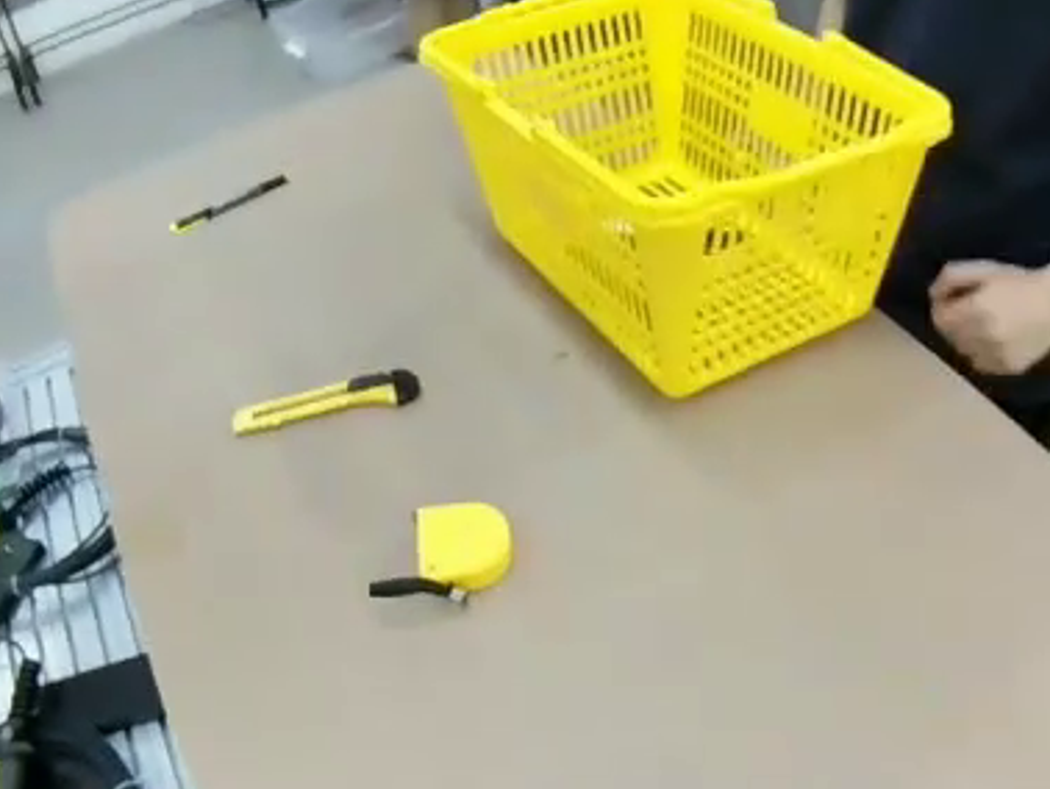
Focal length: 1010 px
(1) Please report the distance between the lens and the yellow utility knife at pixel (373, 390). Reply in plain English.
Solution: The yellow utility knife at pixel (373, 390) sits 0.738 meters from the camera.
